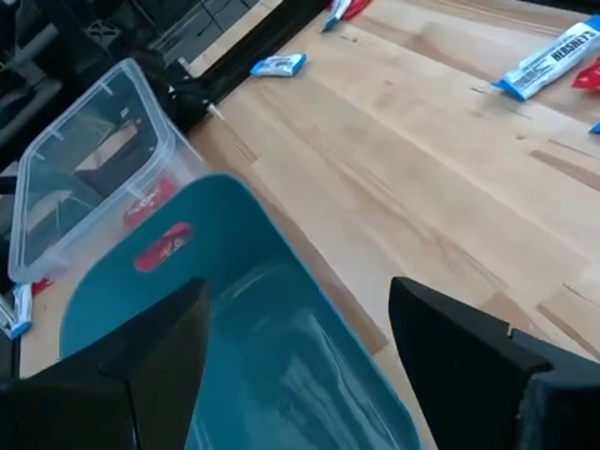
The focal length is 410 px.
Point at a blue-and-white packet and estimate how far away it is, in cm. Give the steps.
Location: (590, 33)
Opposite edges: (548, 45), (567, 72)
Span in pixels = sqrt((567 - 548)^2 + (72 - 45)^2) = 33 px
Actual span: about 2.8 cm
Depth = focal length * actual span / span in pixels = 410 * 2.8 / 33 = 34.8 cm
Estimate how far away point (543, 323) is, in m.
0.26
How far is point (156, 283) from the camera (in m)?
0.37
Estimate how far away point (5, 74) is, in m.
1.09
